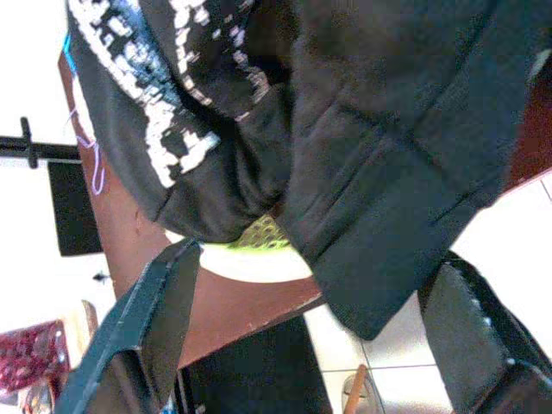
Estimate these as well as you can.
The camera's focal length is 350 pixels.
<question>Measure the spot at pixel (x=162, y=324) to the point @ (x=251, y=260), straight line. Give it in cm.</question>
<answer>13.4cm.</answer>
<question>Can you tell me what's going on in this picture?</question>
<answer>A gripper with two dark fingers is reaching toward dark fabric, some of it with a white pattern, lying on a reddish-brown table above a pale tiled floor.</answer>
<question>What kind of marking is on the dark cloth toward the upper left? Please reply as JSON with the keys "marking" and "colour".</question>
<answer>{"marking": "irregular blotchy pattern", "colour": "white"}</answer>
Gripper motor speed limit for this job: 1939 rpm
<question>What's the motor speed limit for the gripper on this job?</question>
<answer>The gripper motor speed limit is 1939 rpm.</answer>
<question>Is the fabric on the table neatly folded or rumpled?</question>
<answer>Rumpled, with loose folds</answer>
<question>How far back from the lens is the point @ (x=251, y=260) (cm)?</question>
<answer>21.1cm.</answer>
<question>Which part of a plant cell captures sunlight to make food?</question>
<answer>The chloroplast</answer>
